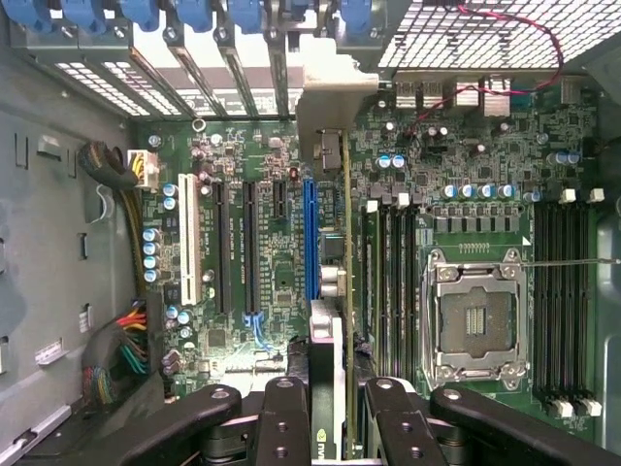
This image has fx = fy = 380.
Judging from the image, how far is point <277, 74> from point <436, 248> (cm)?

15.9 centimetres.

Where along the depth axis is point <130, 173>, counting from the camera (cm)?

21.8 centimetres.

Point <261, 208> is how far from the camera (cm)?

26.4 centimetres.

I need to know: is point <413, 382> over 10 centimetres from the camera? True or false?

True.

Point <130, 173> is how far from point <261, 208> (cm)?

8.5 centimetres.

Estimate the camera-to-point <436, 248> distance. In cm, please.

26.8 centimetres.

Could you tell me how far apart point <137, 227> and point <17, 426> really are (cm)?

13.2 centimetres.

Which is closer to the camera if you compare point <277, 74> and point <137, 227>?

Point <277, 74>.

